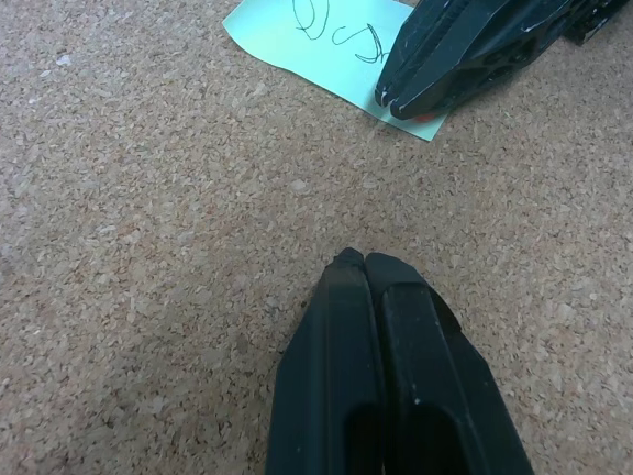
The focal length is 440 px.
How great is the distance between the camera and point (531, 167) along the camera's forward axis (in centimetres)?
12.0

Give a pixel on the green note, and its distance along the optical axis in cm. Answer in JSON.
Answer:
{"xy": [325, 37], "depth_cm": 14.0}

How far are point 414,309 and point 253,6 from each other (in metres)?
0.122

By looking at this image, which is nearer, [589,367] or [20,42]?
[589,367]

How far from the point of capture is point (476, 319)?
10.1cm

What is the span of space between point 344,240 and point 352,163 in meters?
0.024

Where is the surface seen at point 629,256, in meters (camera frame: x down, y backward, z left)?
(0.005, -0.109, -0.081)

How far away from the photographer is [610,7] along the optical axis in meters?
0.134

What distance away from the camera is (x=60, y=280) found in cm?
10.3

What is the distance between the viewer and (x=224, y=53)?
13.6 centimetres

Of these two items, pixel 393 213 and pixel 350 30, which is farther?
pixel 350 30

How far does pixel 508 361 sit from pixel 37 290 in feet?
0.359

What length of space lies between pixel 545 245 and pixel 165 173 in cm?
10.2

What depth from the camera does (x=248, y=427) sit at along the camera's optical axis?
9.0cm

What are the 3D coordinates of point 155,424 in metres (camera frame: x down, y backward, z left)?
(0.039, -0.090, 0.033)

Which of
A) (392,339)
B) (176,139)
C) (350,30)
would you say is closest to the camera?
(392,339)

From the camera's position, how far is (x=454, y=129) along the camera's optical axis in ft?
0.411

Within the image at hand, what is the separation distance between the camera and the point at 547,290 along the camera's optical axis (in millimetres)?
104
